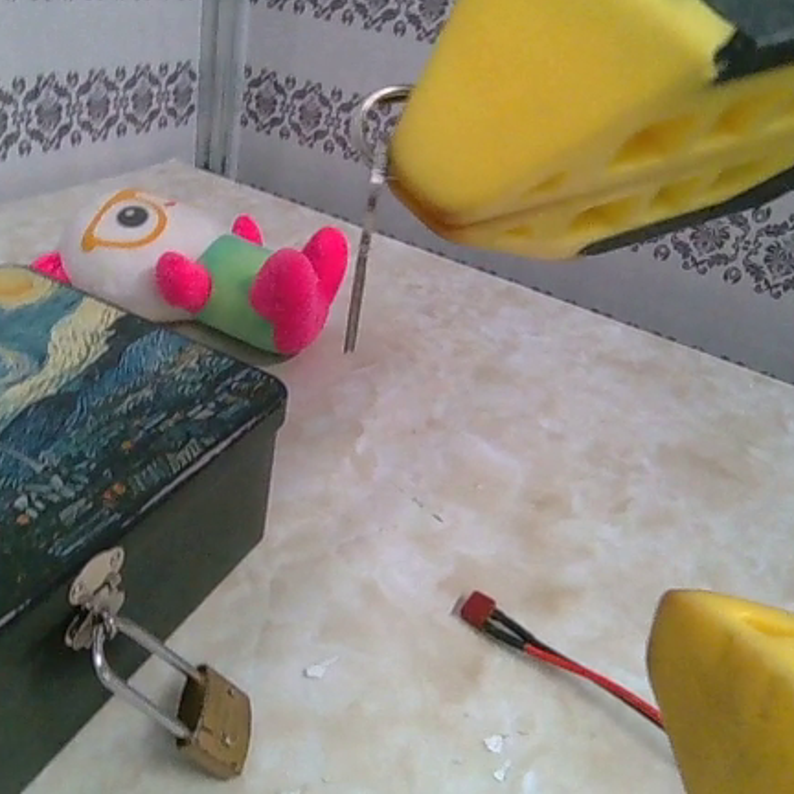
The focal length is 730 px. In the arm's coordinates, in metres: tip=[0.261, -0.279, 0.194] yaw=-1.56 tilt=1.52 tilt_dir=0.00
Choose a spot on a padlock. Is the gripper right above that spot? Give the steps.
Padlock: at (214, 721)
Going straight down, the gripper lands: below the picture
Gap right in the picture ≈ -0.014 m
Gap up in the picture ≈ 0.088 m
Picture right, in the arm's axes = (cos(yaw), sin(yaw)) = (cos(-1.56), sin(-1.56)) = (0.011, -1.000)
Picture up, in the arm's axes = (-sin(yaw), cos(yaw)) = (1.000, 0.011)
Move = gap right × picture right + gap up × picture up = -0.014 × (0.011, -1.000) + 0.088 × (1.000, 0.011) = (0.088, 0.015) m
Target = tip + move = (0.261, -0.279) + (0.088, 0.015) = (0.349, -0.264) m
Length of the move = √(0.088² + 0.015²) = 0.089 m
Lined up (within 0.02 m)? 0.089 ≥ 0.02, so no
